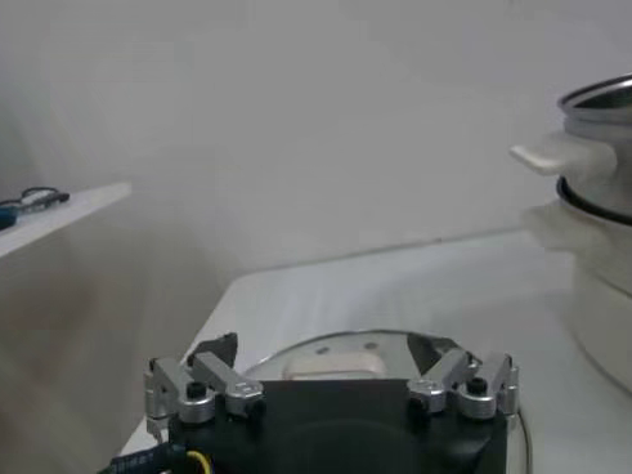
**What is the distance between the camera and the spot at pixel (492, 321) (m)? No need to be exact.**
0.46 metres.

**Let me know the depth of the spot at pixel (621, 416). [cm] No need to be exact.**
32 centimetres.

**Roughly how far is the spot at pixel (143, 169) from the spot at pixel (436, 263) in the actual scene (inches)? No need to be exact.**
20 inches.

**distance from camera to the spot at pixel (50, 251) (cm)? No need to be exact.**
78 centimetres.

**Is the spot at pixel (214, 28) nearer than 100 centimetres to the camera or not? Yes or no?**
Yes.

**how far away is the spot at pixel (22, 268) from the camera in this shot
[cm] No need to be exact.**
80 centimetres.

